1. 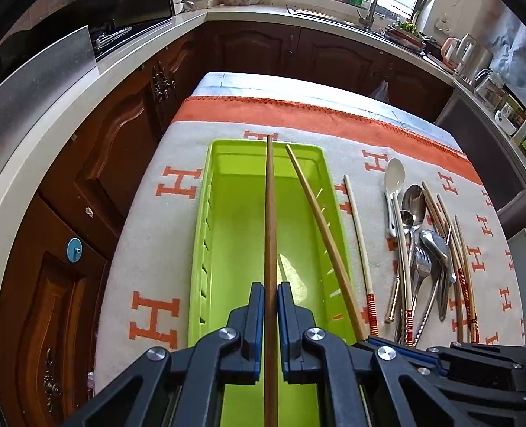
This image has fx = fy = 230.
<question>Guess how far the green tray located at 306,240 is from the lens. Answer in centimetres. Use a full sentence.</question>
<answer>Seen from the camera, the green tray located at 306,240 lies at a depth of 22.0 centimetres.</answer>
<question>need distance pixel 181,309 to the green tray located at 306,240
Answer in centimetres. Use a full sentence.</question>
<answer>A string stretched from pixel 181,309 to the green tray located at 306,240 would measure 13.3 centimetres.</answer>
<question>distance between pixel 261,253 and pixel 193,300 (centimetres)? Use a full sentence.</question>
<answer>In the real scene, pixel 261,253 and pixel 193,300 are separated by 8.8 centimetres, point to point.</answer>
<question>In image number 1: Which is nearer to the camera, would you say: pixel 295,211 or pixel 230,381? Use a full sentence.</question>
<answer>Of the two, pixel 295,211 and pixel 230,381, the one nearest the camera is pixel 230,381.</answer>
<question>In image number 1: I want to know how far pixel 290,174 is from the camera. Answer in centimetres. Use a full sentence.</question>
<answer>From the look of it, pixel 290,174 is 25.8 centimetres from the camera.</answer>
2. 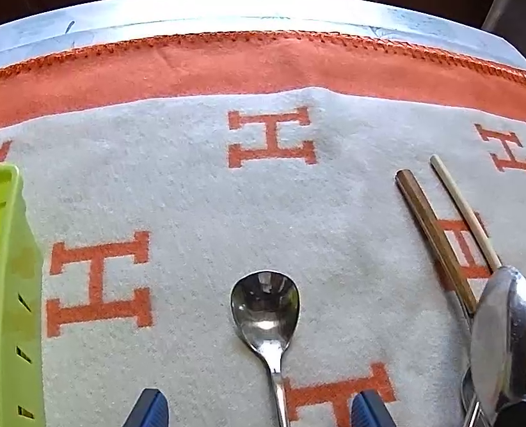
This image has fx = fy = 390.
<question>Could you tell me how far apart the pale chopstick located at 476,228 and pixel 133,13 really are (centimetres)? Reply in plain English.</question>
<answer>Straight-line distance, the pale chopstick located at 476,228 to pixel 133,13: 32.2 centimetres.</answer>
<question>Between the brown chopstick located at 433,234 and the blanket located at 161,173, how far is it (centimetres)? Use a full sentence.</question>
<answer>The distance of the blanket located at 161,173 from the brown chopstick located at 433,234 is about 13.3 centimetres.</answer>
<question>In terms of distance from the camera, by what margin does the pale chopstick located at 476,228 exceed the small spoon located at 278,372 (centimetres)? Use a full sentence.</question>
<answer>Along the optical axis, the pale chopstick located at 476,228 is offset behind the small spoon located at 278,372 by 5.3 centimetres.</answer>
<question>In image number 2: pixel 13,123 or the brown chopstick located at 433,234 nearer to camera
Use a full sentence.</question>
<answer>Measured from the camera, the closer of pixel 13,123 and the brown chopstick located at 433,234 is the brown chopstick located at 433,234.</answer>
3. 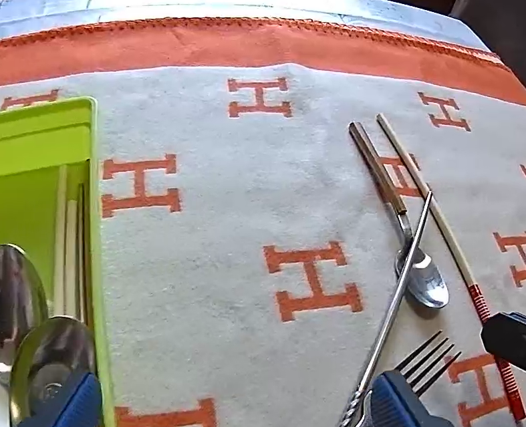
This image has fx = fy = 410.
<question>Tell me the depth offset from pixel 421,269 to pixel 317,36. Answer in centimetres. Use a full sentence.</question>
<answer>Seen from the camera, pixel 317,36 lies further off than pixel 421,269 by about 14.5 centimetres.</answer>
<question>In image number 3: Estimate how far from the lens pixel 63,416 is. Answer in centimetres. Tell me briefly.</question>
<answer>The distance between the lens and pixel 63,416 is 8.1 centimetres.</answer>
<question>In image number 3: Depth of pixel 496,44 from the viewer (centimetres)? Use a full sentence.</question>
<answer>Seen from the camera, pixel 496,44 lies at a depth of 78.6 centimetres.</answer>
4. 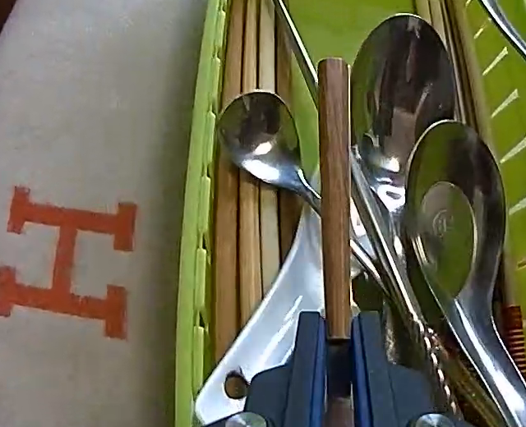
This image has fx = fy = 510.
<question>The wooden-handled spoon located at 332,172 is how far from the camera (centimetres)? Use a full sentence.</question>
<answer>The distance from the camera to the wooden-handled spoon located at 332,172 is 13.1 centimetres.</answer>
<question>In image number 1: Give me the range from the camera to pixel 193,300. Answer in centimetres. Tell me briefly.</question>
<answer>Pixel 193,300 lies at roughly 13.6 centimetres from the camera.</answer>
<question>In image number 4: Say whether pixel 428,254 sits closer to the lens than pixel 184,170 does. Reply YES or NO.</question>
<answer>YES</answer>
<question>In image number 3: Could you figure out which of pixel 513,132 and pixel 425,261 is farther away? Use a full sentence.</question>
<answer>In terms of distance to the camera, between pixel 513,132 and pixel 425,261 the larger belongs to pixel 513,132.</answer>
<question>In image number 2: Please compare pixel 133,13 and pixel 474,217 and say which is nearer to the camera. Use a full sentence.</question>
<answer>In the comparison between pixel 133,13 and pixel 474,217, the closer to the camera is pixel 474,217.</answer>
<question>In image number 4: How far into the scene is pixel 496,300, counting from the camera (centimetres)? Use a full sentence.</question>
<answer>The estimated depth of pixel 496,300 from the camera is 15.3 centimetres.</answer>
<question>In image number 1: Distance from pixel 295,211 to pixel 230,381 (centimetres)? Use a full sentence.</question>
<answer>The actual distance between pixel 230,381 and pixel 295,211 is close to 19.0 centimetres.</answer>
